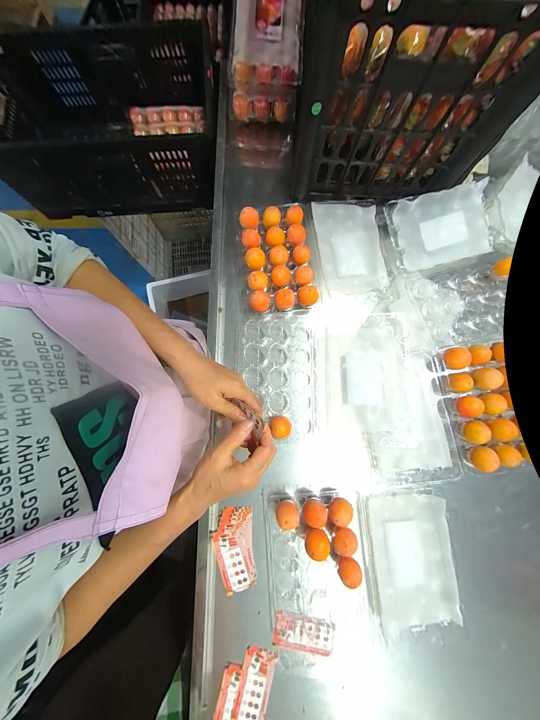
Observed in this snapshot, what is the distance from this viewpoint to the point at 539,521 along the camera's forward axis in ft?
1.371

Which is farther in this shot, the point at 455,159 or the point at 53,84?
the point at 53,84

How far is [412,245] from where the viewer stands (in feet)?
1.591

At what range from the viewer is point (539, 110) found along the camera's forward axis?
1.748 feet

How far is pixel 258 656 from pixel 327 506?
0.262 m

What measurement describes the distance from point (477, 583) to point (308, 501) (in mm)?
319

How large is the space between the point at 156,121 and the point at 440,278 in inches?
34.55

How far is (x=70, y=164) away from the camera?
0.596 metres

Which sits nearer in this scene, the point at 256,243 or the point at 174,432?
the point at 174,432

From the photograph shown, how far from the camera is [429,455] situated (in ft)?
1.390

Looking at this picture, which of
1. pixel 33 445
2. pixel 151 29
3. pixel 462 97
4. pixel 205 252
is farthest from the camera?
pixel 205 252

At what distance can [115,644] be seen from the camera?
45.3 centimetres

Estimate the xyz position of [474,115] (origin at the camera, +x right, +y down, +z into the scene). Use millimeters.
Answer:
(328, -392, 372)

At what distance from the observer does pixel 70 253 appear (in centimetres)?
28.0

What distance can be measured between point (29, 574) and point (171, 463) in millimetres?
108

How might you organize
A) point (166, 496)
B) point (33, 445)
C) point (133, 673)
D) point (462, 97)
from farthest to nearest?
point (133, 673), point (462, 97), point (166, 496), point (33, 445)

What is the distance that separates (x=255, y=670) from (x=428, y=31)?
0.945 meters

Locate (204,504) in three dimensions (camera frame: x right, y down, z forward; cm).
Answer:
(-7.7, 17.2, 27.6)

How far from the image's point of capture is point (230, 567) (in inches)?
15.45

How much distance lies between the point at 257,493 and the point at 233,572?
0.421ft

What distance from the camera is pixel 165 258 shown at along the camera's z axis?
4.447 feet

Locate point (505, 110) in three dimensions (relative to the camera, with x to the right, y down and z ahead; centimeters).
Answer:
(36.0, -38.1, 35.5)

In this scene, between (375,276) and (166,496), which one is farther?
(375,276)
